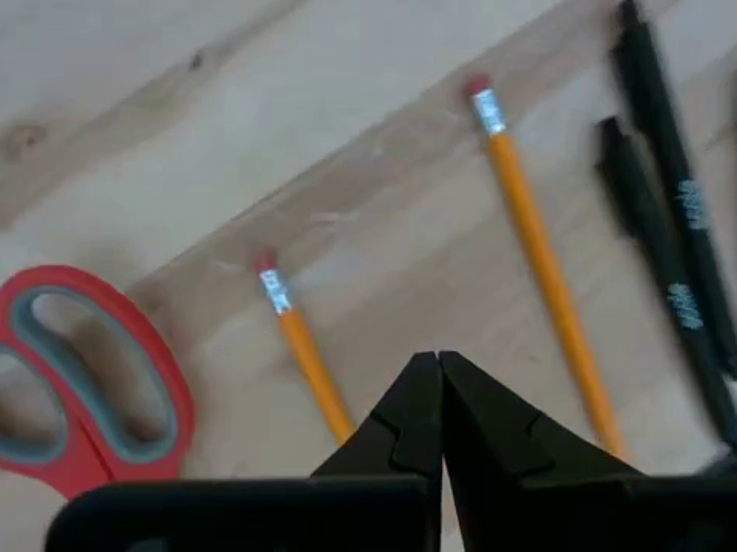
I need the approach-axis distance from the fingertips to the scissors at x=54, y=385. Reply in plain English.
Estimated 3.7 centimetres.

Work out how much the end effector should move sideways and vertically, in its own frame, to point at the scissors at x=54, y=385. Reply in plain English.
Move 11.5 centimetres left and 2.8 centimetres down.

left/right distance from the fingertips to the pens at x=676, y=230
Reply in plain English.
Roughly 9.6 centimetres right for the pens at x=676, y=230.

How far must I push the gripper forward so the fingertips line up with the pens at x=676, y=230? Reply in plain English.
8.1 centimetres forward.

